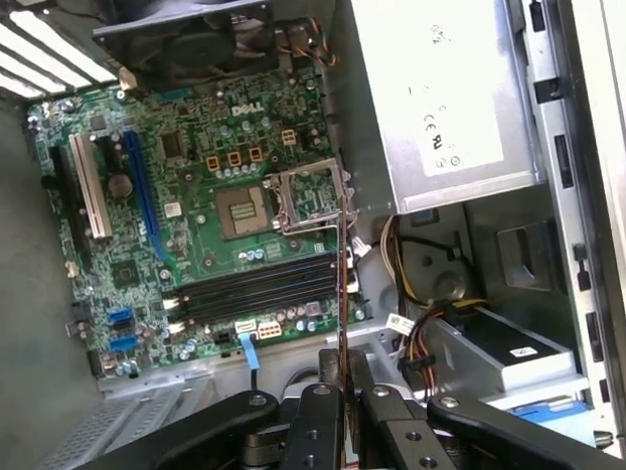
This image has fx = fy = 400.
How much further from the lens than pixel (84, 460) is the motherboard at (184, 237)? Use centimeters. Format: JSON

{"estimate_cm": 9.3}

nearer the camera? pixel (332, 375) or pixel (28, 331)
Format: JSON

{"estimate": "pixel (332, 375)"}

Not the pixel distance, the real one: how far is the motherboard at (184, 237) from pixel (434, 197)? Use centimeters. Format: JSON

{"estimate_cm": 22.2}

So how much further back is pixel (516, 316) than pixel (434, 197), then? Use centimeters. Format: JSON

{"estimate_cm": 7.9}

